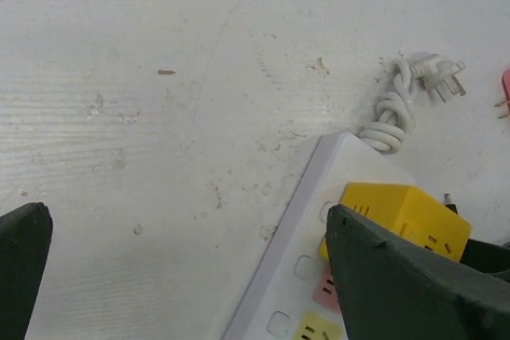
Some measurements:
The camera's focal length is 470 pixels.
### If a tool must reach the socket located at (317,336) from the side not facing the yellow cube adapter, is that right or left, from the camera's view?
left

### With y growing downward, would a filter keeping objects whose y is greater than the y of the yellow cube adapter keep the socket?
yes

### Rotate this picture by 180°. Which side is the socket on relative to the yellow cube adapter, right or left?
right

